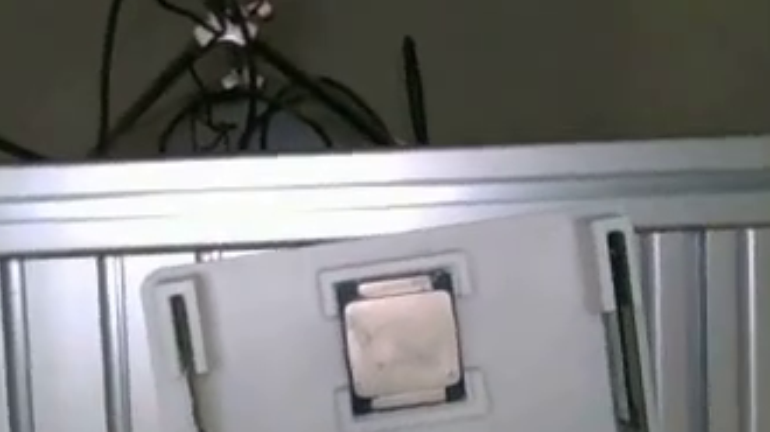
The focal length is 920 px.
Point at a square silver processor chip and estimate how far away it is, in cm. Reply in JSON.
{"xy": [400, 321], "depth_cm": 35.3}
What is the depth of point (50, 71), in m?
1.22
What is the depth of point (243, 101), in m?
1.08
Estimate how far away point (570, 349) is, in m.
0.37
